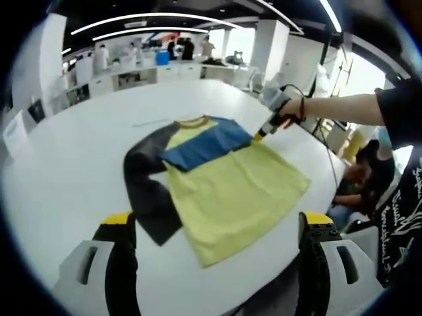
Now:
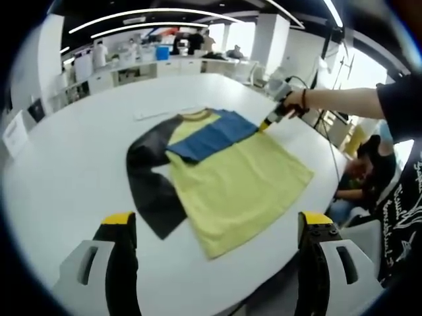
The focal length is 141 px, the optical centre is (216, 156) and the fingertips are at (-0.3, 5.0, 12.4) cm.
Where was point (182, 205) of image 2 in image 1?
[177, 213]
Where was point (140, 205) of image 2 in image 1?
[138, 212]
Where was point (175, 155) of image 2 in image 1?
[169, 162]
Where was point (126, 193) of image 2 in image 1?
[124, 199]
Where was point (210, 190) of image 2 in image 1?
[205, 198]
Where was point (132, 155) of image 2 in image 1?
[129, 162]
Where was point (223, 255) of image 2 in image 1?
[218, 263]
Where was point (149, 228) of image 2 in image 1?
[148, 234]
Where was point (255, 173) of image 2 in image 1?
[251, 182]
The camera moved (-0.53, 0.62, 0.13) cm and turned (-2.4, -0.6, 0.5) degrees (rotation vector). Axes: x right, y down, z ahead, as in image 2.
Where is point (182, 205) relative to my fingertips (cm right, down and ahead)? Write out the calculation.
Same point in image 1: (177, 213)
Lens distortion: small
With the camera's turn undone = (177, 213) rotated by (2.4, 0.6, -0.5) degrees = (180, 206)
Disparity in x = 180 - 182 = -2 px, too small to triangulate
Depth by eye: about 24.4 cm
Right of the camera: about -6.3 cm
Down from the camera: about 9.2 cm
Offset = (right, down, depth) - fingertips = (-6.3, 9.2, 24.4) - (-0.3, 5.0, 12.4) = (-6.0, 4.2, 12.0) cm
Between the fingers? no
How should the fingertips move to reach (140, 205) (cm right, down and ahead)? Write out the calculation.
Same point in image 1: (138, 212)
Lens distortion: too large to triangulate
Depth by eye: about 22.8 cm
Right of the camera: about -14.4 cm
Down from the camera: about 9.5 cm
Offset = (right, down, depth) - fingertips = (-14.4, 9.5, 22.8) - (-0.3, 5.0, 12.4) = (-14.1, 4.5, 10.4) cm
Between the fingers? no
